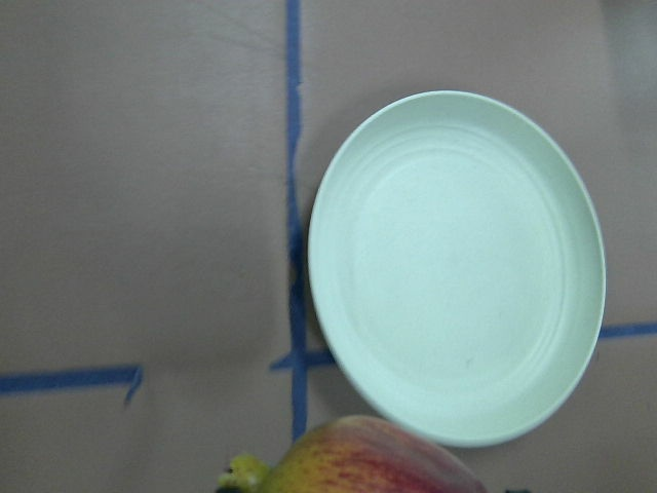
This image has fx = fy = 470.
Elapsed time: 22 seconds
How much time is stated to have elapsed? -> The stated elapsed time is 22 seconds.
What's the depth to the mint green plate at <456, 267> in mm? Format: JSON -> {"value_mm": 334}
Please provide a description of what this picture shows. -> The picture shows an empty pale mint green plate on a greyish-brown surface marked with strips of blue tape, with a rounded red and yellow object resembling a fruit partly visible at the bottom edge.
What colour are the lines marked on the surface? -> They are blue.
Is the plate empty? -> Yes, the plate is empty.
